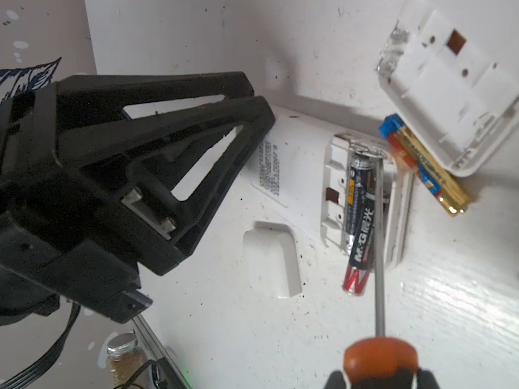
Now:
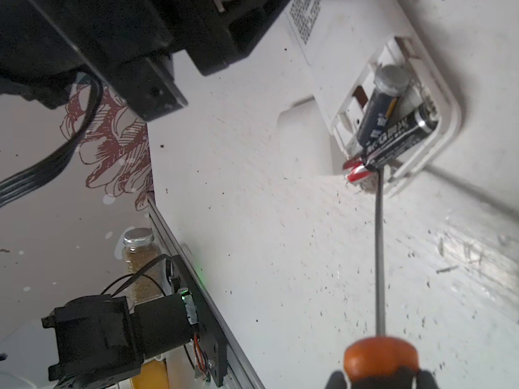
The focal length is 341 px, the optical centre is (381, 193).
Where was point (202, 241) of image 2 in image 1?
[186, 344]
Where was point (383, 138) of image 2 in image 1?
moved
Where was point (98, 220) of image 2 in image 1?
[79, 333]
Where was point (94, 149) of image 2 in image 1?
hidden
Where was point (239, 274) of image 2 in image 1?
[222, 376]
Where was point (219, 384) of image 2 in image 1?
out of view
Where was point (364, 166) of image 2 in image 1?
moved
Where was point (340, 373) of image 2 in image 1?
on the gripper
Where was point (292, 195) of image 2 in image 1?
[258, 310]
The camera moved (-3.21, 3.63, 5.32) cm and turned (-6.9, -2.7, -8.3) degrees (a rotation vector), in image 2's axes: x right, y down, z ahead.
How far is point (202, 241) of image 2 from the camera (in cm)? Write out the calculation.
Same point in image 1: (186, 344)
Lens distortion: small, but non-square pixels can throw off triangulation
Depth by eye ≈ 40.2 cm
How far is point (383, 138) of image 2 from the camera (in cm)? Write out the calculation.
Same point in image 1: it moved, so can't triangulate
Depth by eye ≈ 12.6 cm
